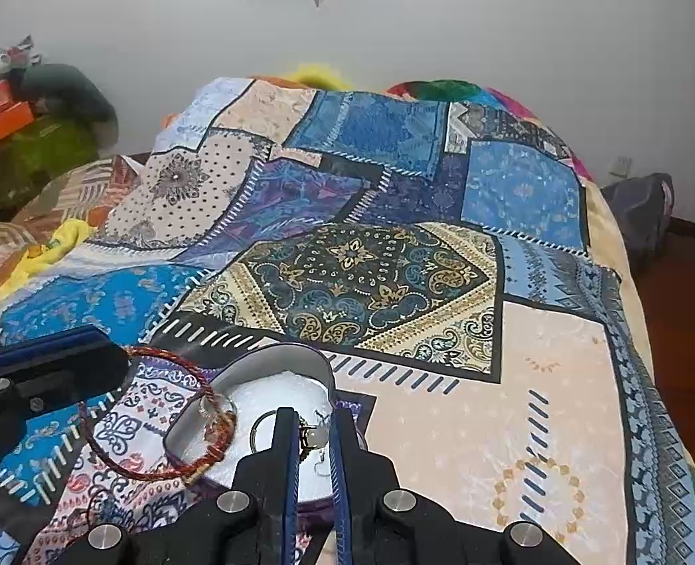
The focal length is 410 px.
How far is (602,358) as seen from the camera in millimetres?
252

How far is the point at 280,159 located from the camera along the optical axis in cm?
61.5

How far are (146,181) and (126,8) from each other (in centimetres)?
121.3

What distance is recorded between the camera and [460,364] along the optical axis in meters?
0.26

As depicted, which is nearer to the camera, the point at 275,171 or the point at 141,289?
the point at 141,289

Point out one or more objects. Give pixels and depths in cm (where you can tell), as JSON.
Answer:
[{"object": "ring", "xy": [263, 429]}, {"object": "heart-shaped jewelry box", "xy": [267, 366], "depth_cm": 23.0}, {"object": "patchwork bedspread", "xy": [452, 279], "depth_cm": 30.8}, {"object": "bracelet", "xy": [160, 452]}]

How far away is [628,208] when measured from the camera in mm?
1145

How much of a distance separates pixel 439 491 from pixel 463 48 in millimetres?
1419

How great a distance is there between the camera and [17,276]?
519 millimetres

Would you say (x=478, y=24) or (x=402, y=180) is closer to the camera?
(x=402, y=180)

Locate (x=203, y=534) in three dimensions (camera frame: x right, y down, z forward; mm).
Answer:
(-25, 46, 61)

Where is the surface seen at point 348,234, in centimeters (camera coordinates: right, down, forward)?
(0.1, -4.1, 35.0)

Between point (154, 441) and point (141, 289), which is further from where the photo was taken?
point (141, 289)

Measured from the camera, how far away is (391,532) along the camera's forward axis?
0.228 ft

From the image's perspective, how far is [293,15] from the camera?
121.5 cm

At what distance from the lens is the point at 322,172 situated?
60.1 centimetres

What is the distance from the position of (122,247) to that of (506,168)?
0.60 m

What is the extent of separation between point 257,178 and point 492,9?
43.66 inches
